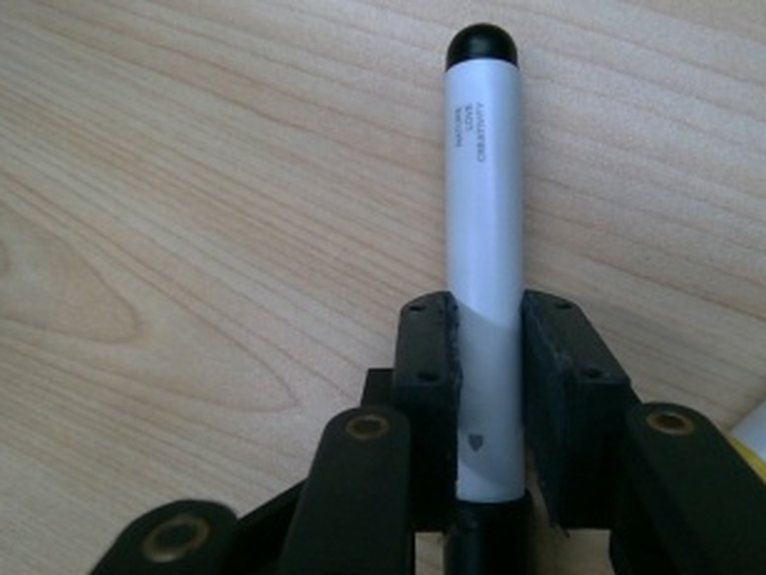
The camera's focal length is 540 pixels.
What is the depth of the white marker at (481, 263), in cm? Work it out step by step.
True span ≈ 1.2 cm
Edges: (449, 264), (521, 263)
Apparent span = √((521 − 449)² + (264 − 263)²) = 72 px
Depth = focal length × true span ÷ apparent span = 540 × 1.2 ÷ 72 = 9.0 cm
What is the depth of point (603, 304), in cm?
11.1
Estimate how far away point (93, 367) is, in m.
0.122
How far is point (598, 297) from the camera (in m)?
0.111
